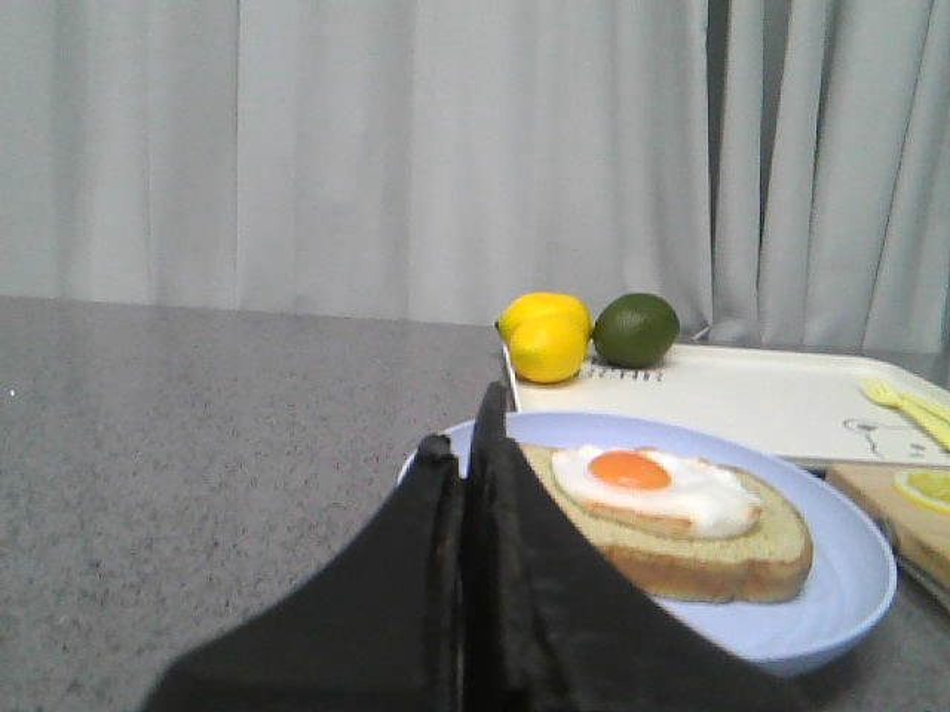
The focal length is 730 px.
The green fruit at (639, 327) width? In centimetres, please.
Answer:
From the image, the width of the green fruit at (639, 327) is estimated at 6.6 centimeters.
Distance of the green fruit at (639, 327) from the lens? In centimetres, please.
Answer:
Along the camera's viewing axis, the green fruit at (639, 327) is 64.8 centimeters out.
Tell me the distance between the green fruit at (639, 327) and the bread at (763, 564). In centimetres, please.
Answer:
The green fruit at (639, 327) and the bread at (763, 564) are 34.5 centimeters apart.
